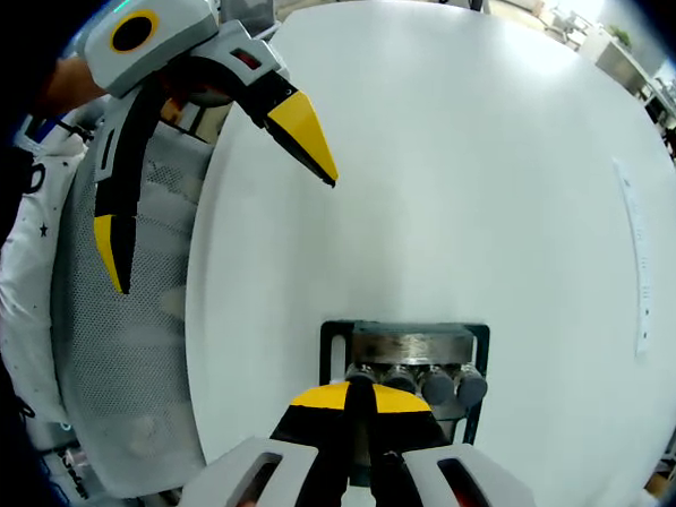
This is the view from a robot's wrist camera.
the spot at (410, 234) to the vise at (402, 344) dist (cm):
9
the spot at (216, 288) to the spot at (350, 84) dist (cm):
27
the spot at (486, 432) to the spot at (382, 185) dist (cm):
25
